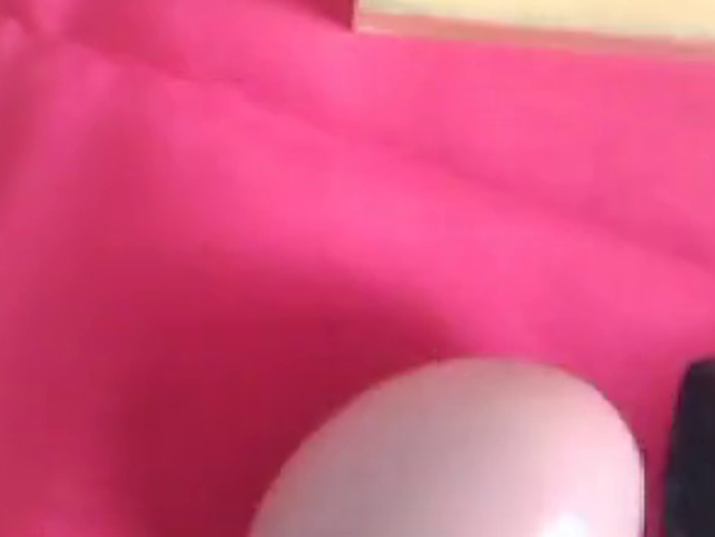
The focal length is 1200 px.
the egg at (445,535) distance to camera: 15.0 centimetres
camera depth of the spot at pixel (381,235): 18.3 centimetres
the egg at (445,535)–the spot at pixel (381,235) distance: 4.9 centimetres
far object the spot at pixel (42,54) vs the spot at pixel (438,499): the spot at pixel (42,54)
